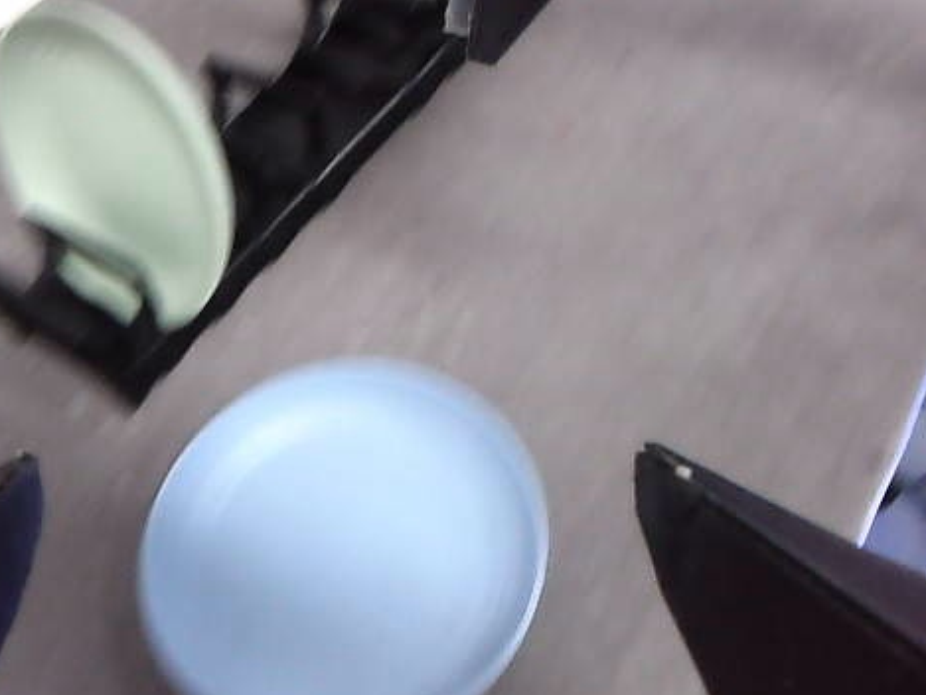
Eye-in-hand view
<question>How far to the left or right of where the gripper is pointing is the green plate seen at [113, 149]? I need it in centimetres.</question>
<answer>Left: 13.7 cm</answer>
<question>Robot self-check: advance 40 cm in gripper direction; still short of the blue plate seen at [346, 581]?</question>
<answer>Nope</answer>
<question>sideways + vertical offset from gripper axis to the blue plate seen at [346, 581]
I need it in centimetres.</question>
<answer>Right: 0.3 cm, then down: 21.6 cm</answer>
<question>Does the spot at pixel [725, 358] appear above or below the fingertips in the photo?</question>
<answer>Above</answer>
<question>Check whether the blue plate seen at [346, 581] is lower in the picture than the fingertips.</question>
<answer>Yep</answer>
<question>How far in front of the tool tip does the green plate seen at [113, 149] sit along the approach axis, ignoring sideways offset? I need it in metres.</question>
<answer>Approx. 0.422 m</answer>
